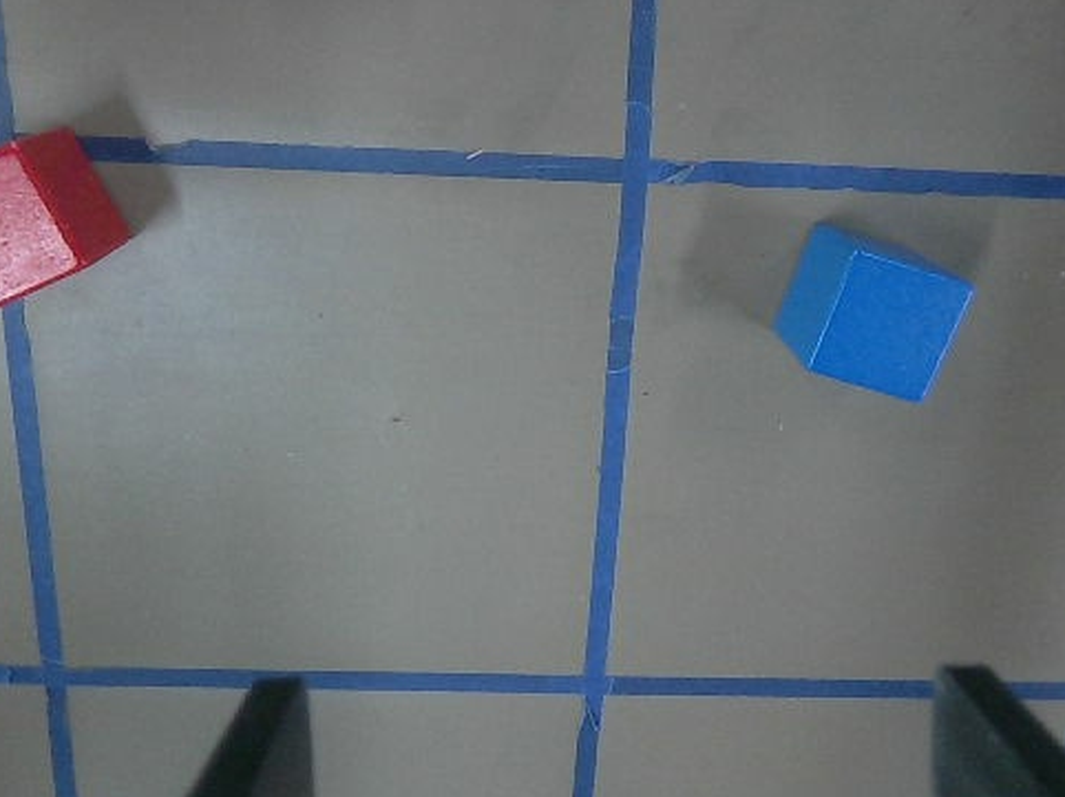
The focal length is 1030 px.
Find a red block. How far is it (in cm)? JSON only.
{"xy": [20, 215], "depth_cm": 35.5}
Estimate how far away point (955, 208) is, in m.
0.417
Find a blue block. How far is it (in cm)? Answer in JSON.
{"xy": [871, 314], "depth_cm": 37.4}
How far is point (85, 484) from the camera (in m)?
0.438
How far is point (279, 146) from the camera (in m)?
0.400
